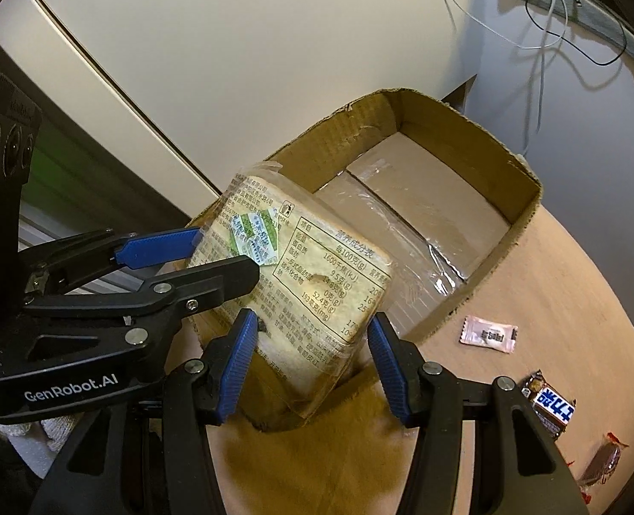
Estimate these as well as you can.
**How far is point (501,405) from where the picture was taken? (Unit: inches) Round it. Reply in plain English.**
The camera sees point (501,405) at a depth of 2 in.

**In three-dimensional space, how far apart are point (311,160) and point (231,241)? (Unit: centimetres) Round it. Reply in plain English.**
The Euclidean distance from point (311,160) to point (231,241) measures 12 cm.

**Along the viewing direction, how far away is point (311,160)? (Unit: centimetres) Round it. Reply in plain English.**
The depth of point (311,160) is 22 cm.

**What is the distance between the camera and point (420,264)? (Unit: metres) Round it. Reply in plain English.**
The distance from the camera to point (420,264) is 0.20 m.

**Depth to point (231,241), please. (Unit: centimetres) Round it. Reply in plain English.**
Point (231,241) appears at a camera distance of 14 cm.

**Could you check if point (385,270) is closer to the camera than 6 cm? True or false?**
false

